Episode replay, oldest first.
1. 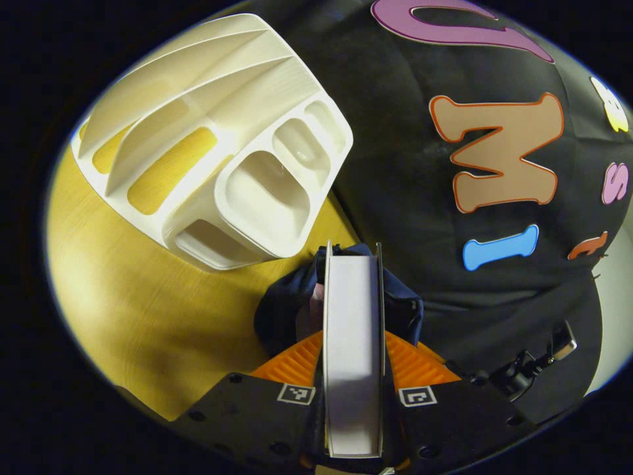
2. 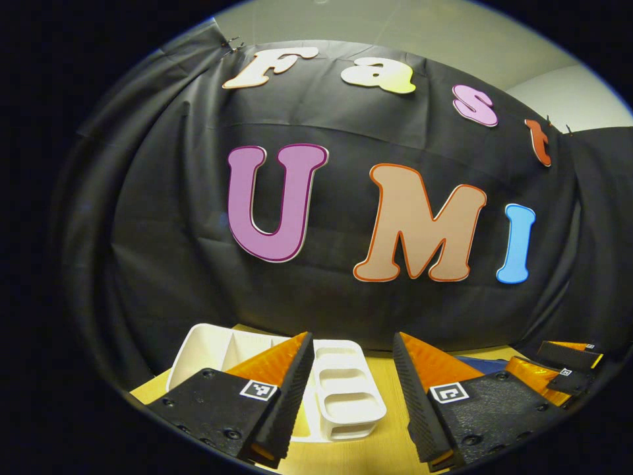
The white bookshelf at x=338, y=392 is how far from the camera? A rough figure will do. The camera is separated from the white bookshelf at x=338, y=392 by 253 millimeters.
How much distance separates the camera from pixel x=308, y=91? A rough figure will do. The photo places pixel x=308, y=91 at a depth of 514 millimeters.
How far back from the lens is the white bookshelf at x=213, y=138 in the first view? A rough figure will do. Measured from the camera, the white bookshelf at x=213, y=138 in the first view is 280 millimeters away.
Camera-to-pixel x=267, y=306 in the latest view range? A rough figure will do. The distance from the camera to pixel x=267, y=306 in the latest view is 542 millimeters.
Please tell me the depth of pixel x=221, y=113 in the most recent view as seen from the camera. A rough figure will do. The depth of pixel x=221, y=113 in the most recent view is 530 millimeters.
